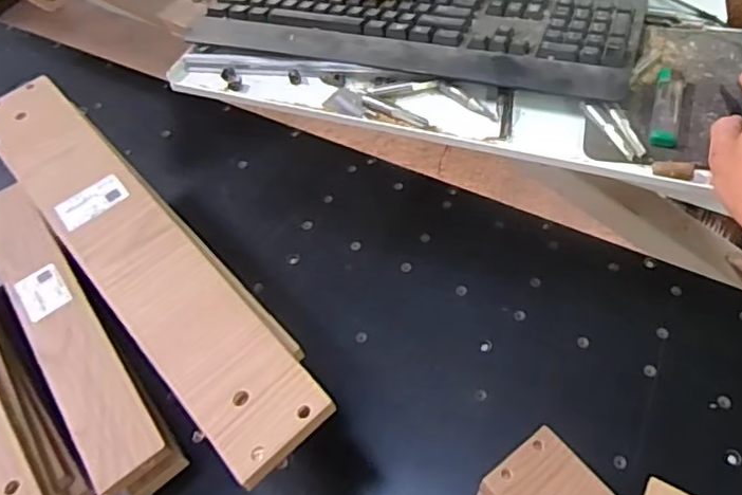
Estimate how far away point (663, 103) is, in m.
0.528
